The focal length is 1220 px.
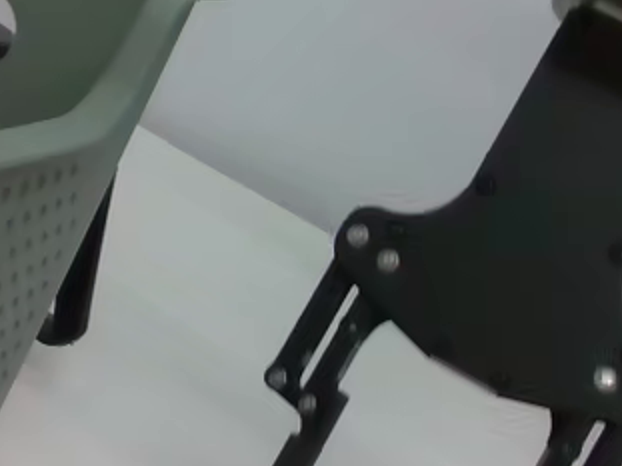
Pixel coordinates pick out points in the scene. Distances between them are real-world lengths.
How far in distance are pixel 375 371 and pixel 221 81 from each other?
32.6 centimetres

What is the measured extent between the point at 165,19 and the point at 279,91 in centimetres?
62.6

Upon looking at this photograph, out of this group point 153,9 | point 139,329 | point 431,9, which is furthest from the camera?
point 431,9

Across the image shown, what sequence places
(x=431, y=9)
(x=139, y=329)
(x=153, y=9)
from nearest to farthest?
(x=153, y=9) → (x=139, y=329) → (x=431, y=9)

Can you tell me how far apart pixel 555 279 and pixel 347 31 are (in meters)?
0.60

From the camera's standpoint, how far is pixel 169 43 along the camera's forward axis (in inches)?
11.98

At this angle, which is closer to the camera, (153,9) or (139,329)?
(153,9)

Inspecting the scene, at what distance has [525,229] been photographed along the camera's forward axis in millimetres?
319

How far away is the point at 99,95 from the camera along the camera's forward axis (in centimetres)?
28.6

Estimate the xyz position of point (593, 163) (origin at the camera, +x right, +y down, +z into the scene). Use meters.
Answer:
(0.071, -0.018, 0.315)

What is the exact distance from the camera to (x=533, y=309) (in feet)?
1.05

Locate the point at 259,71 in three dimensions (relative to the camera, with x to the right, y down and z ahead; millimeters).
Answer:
(-39, -122, 916)

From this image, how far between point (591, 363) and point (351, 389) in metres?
0.33

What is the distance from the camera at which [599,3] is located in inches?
12.30

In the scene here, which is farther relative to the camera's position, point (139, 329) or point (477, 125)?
point (477, 125)

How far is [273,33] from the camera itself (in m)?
0.91

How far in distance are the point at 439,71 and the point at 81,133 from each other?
0.64 meters

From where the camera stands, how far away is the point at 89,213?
0.34 metres

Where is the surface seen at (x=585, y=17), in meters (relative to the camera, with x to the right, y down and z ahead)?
(0.069, -0.055, 0.315)

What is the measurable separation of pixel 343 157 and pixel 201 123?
0.11m

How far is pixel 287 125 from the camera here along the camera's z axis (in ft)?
3.02

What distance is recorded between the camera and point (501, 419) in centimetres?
70.8
